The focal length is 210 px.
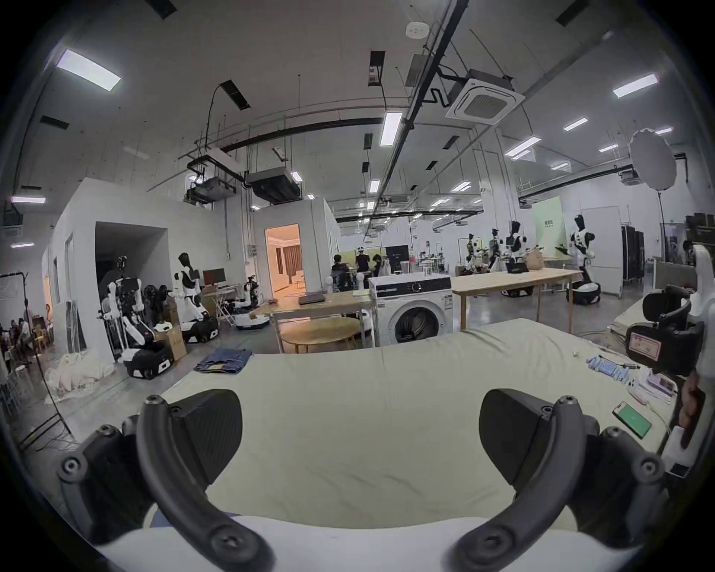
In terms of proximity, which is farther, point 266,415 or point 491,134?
point 491,134

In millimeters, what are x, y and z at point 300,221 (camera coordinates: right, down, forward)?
(-1768, -2019, 6208)

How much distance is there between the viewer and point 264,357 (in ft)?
3.463

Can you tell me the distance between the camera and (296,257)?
6.508 m

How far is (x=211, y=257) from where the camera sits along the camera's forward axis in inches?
192.64

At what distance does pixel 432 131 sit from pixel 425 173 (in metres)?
2.560

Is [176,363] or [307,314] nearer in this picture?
[307,314]

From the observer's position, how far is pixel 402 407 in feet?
1.918

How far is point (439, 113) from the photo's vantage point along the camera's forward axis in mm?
4638

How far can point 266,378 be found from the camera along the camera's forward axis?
81.8 centimetres

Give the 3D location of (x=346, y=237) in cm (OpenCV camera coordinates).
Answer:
(-42.8, -190.4, 803.6)

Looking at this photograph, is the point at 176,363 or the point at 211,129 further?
the point at 211,129

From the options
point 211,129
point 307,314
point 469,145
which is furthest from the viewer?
point 469,145

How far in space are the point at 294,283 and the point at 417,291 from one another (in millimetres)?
5697

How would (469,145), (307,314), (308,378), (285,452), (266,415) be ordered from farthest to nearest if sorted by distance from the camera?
(469,145) → (307,314) → (308,378) → (266,415) → (285,452)

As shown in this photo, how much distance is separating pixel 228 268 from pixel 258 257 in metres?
1.048

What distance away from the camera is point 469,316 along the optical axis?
318.4 cm

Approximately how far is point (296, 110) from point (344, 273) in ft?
15.673

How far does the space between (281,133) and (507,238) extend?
503.2 cm

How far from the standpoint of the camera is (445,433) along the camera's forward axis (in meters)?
0.435

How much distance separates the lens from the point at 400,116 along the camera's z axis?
280.7 centimetres

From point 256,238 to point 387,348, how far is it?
6.346 meters

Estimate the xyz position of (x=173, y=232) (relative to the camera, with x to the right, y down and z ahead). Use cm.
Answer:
(-423.5, -124.4, 355.6)
